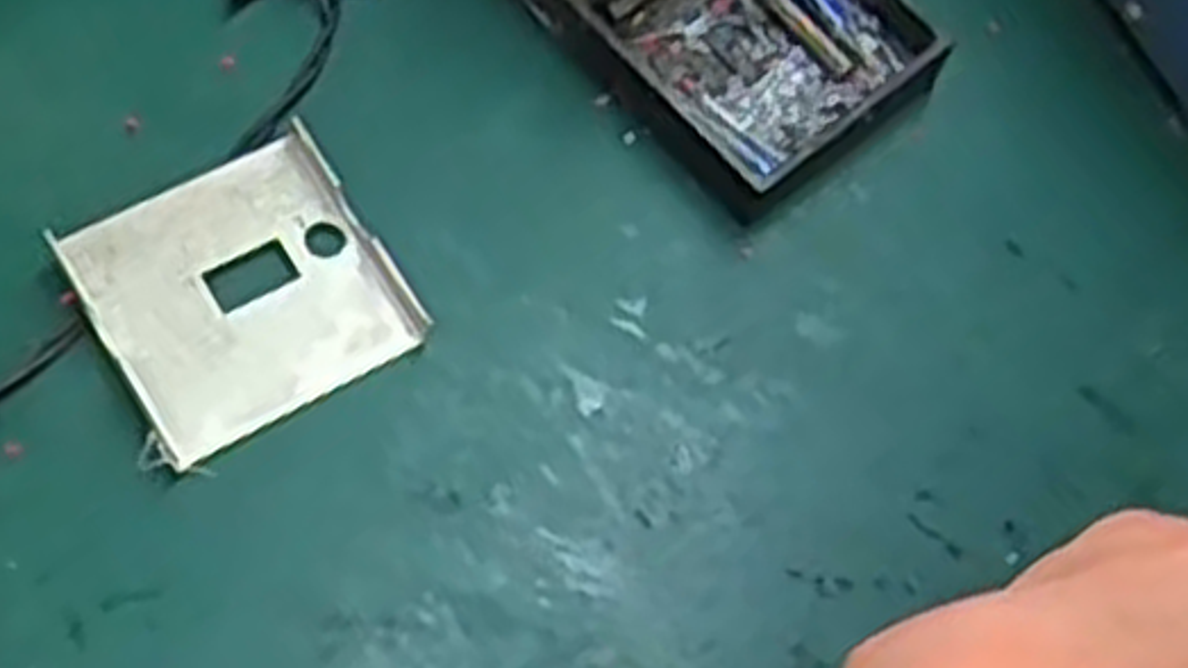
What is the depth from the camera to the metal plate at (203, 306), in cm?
39.0
